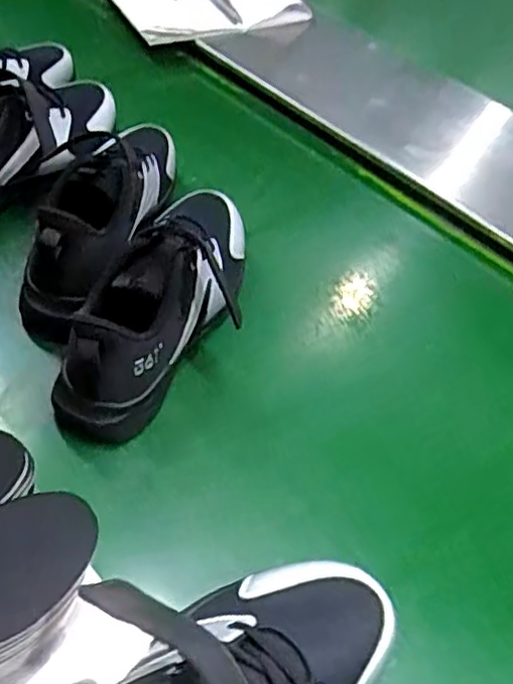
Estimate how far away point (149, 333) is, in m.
0.54
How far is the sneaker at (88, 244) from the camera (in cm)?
63.2
